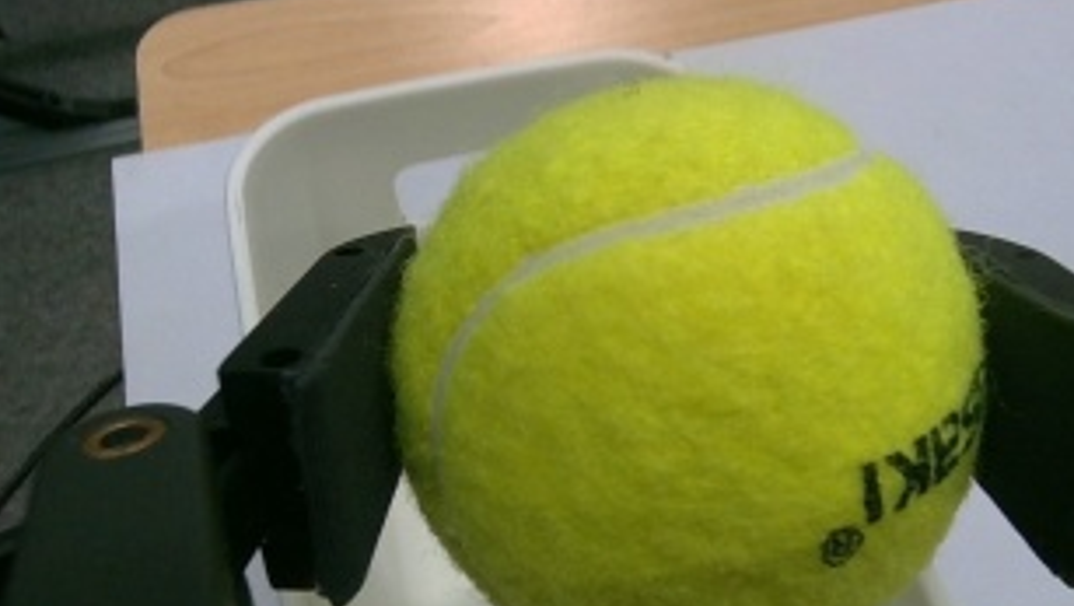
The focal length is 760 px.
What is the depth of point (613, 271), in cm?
7.1
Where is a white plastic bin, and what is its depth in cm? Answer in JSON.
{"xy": [260, 190], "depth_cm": 15.0}
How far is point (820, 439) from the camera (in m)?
0.071
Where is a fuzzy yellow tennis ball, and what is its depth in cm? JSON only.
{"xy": [683, 362], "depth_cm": 7.0}
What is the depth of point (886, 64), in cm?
30.6
